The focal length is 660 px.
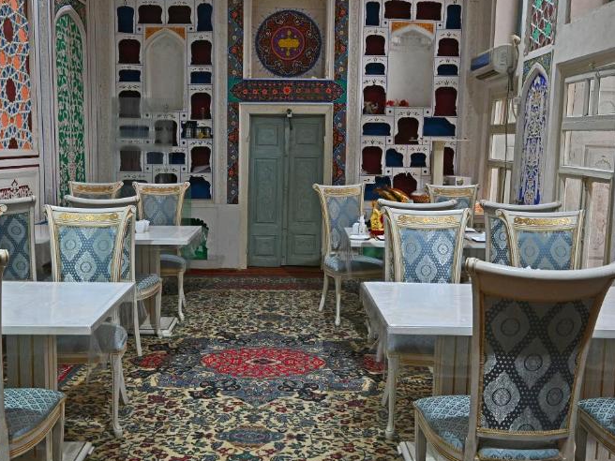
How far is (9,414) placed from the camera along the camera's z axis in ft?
7.18

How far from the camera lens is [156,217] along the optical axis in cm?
557

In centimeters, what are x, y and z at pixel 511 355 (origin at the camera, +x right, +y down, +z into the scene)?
(59, 36, 194)

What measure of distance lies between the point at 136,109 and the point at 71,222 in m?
4.32

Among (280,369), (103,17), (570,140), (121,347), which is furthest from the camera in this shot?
(103,17)

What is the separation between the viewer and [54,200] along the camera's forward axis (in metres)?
5.83

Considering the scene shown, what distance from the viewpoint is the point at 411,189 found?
753cm

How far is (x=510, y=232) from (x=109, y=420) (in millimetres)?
2259

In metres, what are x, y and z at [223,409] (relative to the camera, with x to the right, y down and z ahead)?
(-0.45, 0.95, 3.47)

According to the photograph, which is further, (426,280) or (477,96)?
(477,96)

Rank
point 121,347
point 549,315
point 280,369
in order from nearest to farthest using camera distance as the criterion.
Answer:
point 549,315, point 121,347, point 280,369

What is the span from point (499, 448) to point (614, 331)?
677mm

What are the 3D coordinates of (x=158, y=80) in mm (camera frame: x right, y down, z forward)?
(-1689, -1710, 7389)

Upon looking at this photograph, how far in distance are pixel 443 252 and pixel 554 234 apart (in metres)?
0.57

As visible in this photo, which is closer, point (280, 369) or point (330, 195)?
point (280, 369)

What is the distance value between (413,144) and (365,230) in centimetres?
268

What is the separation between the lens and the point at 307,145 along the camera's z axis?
7.54 metres

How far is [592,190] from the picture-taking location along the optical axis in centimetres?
467

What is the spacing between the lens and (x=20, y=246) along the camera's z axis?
12.3 ft

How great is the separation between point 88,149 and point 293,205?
2.37 metres

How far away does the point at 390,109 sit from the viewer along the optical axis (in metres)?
7.41

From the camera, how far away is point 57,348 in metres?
2.90

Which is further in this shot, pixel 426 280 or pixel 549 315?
pixel 426 280
